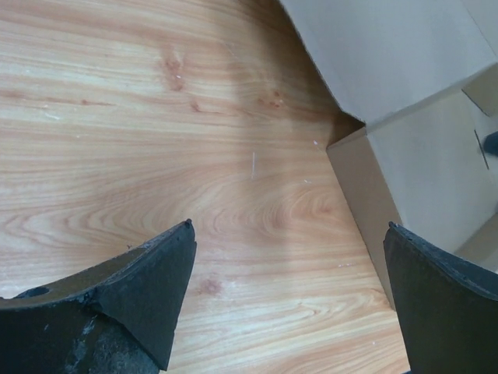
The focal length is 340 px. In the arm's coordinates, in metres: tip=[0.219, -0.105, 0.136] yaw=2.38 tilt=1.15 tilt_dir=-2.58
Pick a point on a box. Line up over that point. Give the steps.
Box: at (407, 54)
Where the gripper would land: (208, 239)
Error right in the picture ≈ 0.171 m
Error up in the picture ≈ 0.185 m
Picture right, in the arm's axes = (cos(yaw), sin(yaw)) = (cos(2.38), sin(2.38)) = (-0.724, 0.690)
Picture up, in the arm's axes = (-sin(yaw), cos(yaw)) = (-0.690, -0.724)
Move = error right × picture right + error up × picture up = 0.171 × (-0.724, 0.690) + 0.185 × (-0.690, -0.724) = (-0.251, -0.016) m
Target = tip + move = (0.219, -0.105) + (-0.251, -0.016) = (-0.032, -0.121) m
Length of the move = √((-0.251)² + (-0.016)²) = 0.252 m
Already lined up (within 0.02 m)? 0.252 ≥ 0.02, so no
